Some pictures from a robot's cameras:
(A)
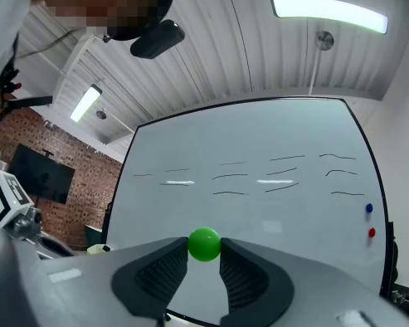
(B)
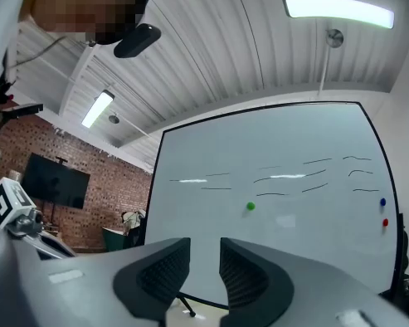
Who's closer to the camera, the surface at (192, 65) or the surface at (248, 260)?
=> the surface at (248, 260)
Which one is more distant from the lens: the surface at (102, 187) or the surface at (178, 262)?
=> the surface at (102, 187)
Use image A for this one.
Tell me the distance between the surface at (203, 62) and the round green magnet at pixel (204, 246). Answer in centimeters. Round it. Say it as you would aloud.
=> one hundred sixty-three centimetres
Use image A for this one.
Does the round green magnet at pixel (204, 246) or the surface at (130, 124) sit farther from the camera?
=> the surface at (130, 124)
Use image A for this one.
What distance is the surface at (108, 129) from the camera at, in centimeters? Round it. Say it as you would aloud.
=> two hundred thirty centimetres
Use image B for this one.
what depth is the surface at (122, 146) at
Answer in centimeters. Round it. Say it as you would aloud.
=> two hundred seventy-one centimetres
